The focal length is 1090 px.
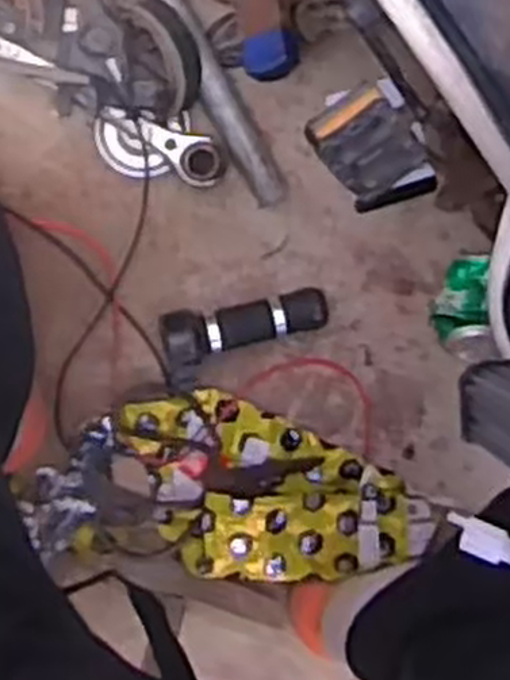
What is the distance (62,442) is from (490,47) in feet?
1.576

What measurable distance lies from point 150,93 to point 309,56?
13.7cm

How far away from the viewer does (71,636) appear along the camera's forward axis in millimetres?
536

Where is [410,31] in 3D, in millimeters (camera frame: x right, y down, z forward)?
(83, -164, 566)

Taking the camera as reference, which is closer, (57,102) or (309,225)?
(57,102)

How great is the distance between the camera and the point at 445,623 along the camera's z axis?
763 millimetres

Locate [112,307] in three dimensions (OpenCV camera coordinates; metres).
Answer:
(-0.112, -0.026, 0.859)

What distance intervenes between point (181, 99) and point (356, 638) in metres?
0.414

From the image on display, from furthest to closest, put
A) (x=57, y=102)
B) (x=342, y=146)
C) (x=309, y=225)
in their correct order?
1. (x=309, y=225)
2. (x=57, y=102)
3. (x=342, y=146)

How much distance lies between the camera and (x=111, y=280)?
2.796ft

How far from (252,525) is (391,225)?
0.262 m

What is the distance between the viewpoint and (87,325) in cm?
85.7

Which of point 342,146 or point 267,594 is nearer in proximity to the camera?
point 342,146

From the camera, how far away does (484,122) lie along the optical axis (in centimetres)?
60.8

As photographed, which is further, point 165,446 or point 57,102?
point 165,446

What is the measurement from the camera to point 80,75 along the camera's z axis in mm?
781

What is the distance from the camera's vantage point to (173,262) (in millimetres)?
861

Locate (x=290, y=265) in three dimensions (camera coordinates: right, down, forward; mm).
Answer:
(28, -61, 883)

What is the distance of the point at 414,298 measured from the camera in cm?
89.4

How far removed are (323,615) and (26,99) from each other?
0.465 metres

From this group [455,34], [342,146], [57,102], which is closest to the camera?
[455,34]

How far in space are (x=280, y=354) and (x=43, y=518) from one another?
0.225 m

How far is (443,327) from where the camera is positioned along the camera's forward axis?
2.878 ft
